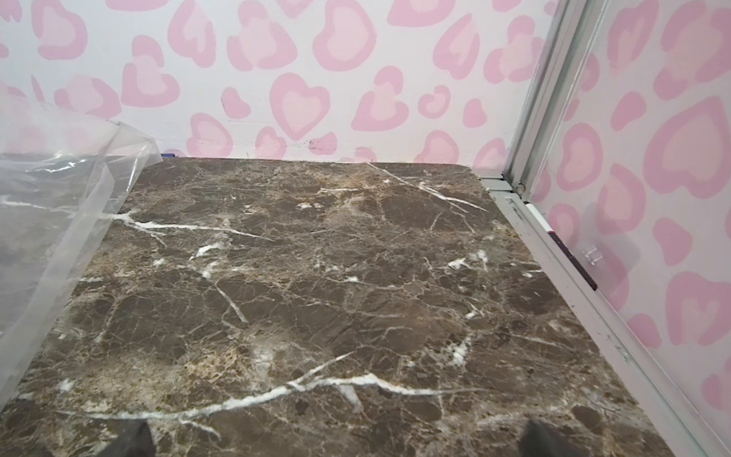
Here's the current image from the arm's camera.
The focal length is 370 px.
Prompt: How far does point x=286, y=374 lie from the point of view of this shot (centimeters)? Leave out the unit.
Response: 22.6

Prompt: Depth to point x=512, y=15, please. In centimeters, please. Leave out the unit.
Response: 42.9

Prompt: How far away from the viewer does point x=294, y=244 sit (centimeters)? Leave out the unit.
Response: 32.7

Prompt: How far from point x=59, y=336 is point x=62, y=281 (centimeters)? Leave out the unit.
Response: 5.5

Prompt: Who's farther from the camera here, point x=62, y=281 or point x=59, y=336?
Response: point x=62, y=281

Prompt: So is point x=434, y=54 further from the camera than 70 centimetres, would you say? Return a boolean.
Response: false

